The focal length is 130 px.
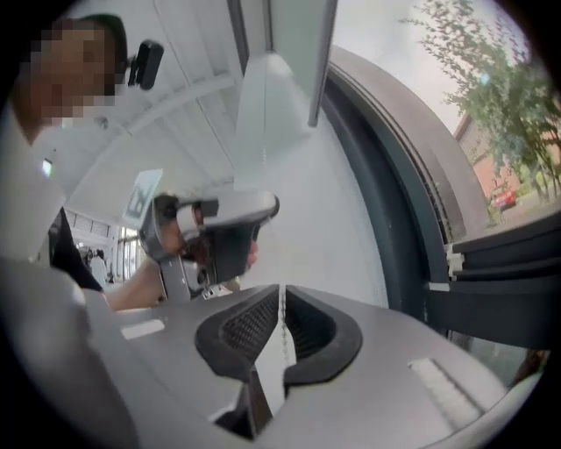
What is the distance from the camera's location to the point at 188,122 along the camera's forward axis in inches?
50.10

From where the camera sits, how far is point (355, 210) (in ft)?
0.674

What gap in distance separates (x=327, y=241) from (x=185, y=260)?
18.7 centimetres

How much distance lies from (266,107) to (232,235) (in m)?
0.364

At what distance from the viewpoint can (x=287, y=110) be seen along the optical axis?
0.286 m

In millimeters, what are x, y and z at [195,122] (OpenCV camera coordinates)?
(-1137, -1316, 1302)

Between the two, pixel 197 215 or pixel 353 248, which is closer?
pixel 197 215

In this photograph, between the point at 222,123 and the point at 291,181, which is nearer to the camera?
the point at 291,181

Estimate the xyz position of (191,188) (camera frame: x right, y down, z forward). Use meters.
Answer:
(-2.102, -0.779, 2.689)

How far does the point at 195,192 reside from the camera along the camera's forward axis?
2.776 metres

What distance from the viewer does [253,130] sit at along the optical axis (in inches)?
10.59

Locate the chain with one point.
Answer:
(283, 328)

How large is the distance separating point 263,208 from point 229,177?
9.449 ft

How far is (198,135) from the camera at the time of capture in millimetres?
1510

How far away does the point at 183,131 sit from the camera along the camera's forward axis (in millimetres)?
1376

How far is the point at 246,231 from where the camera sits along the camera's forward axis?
0.146m

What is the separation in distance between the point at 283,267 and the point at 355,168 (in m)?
0.216

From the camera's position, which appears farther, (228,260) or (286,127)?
(286,127)
